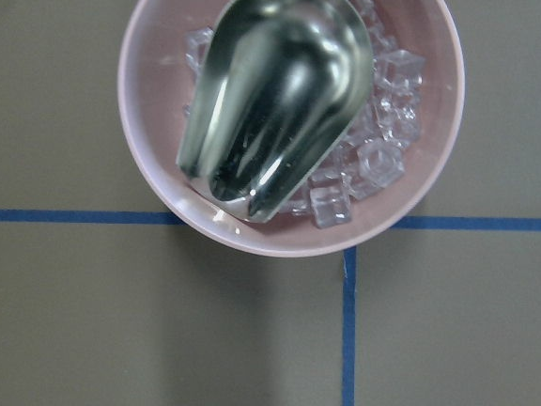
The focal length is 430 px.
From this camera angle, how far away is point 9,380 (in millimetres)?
362

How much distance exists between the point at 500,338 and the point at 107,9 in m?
0.412

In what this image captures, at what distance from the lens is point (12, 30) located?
0.369 m

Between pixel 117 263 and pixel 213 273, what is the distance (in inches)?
3.13

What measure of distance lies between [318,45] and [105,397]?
0.316 meters

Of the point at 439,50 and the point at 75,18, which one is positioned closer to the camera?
the point at 439,50

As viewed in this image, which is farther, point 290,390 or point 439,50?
point 290,390

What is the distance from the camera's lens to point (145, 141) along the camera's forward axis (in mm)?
270

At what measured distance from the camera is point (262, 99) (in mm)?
268

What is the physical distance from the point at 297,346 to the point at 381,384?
73mm

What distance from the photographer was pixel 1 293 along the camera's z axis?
36.5 cm

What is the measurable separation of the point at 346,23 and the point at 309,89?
0.142 ft

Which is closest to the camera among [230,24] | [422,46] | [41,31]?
[230,24]

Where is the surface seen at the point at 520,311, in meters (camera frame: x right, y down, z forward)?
(0.195, 0.085, 0.332)

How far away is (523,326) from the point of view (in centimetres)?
33.2

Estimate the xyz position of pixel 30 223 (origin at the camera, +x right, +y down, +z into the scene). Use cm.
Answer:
(-19.9, 1.7, 36.4)

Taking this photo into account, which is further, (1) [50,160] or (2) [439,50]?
(1) [50,160]

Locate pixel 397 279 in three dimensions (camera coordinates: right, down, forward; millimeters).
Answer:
(101, 61, 340)

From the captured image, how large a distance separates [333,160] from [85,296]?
0.754 ft

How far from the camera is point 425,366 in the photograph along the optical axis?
337 mm

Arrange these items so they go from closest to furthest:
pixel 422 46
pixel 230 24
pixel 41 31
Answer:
1. pixel 230 24
2. pixel 422 46
3. pixel 41 31

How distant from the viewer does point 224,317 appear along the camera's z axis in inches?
13.77

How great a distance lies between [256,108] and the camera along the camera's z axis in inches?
10.60
